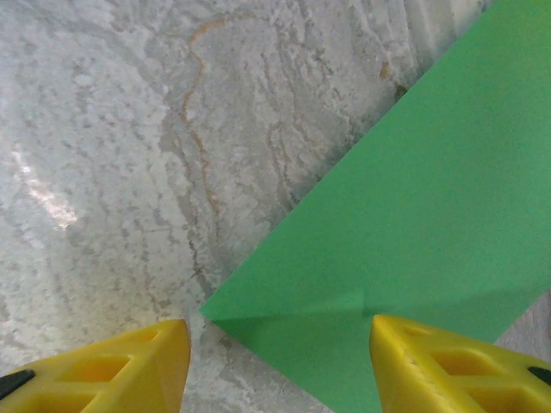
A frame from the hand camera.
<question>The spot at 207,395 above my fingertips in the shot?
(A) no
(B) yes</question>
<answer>(A)</answer>
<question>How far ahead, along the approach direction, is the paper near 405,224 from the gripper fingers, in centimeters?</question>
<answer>2.0 centimeters</answer>
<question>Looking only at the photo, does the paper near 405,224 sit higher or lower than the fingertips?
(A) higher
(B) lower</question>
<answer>(A)</answer>
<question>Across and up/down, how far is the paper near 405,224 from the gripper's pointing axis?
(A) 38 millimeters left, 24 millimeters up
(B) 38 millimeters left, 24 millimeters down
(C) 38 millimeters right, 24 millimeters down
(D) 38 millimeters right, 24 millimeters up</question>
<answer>(D)</answer>
